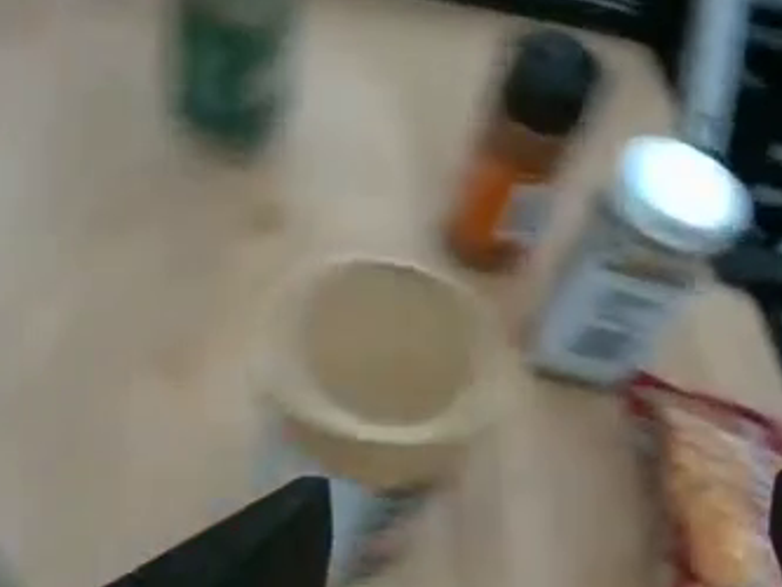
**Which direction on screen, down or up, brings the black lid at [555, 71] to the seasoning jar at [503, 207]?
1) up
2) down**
2

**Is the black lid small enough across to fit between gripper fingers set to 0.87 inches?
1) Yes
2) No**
2

